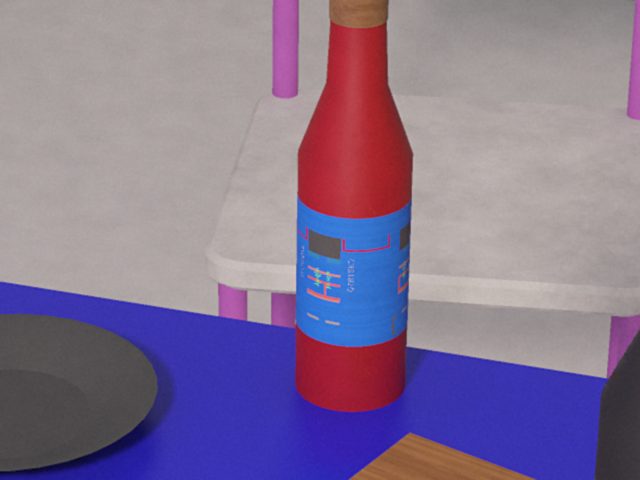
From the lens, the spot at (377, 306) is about 1.31 meters away.
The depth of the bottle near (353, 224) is 1.28 meters.
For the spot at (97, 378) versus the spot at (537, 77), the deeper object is the spot at (537, 77).
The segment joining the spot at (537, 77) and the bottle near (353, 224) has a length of 2.65 meters.
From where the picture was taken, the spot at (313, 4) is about 4.16 meters away.
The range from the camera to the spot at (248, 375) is 1.37 meters.
